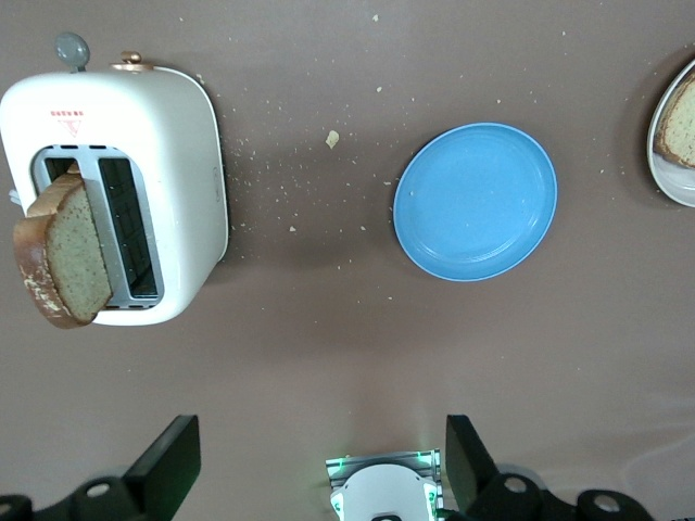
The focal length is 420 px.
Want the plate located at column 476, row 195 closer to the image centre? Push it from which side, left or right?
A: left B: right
B
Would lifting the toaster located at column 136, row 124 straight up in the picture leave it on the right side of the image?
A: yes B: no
B
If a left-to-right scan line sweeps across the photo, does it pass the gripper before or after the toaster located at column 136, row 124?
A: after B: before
A
